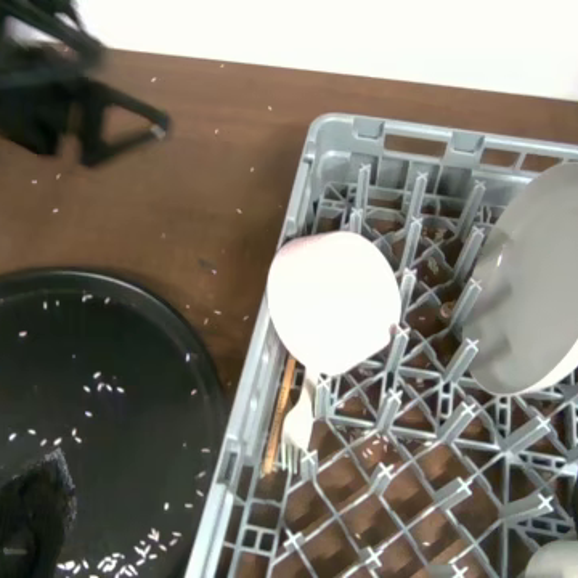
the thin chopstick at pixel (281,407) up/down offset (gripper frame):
down 8.3 inches
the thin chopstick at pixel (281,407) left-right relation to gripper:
left
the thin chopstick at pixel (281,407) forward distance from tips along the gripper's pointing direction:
11.7 inches
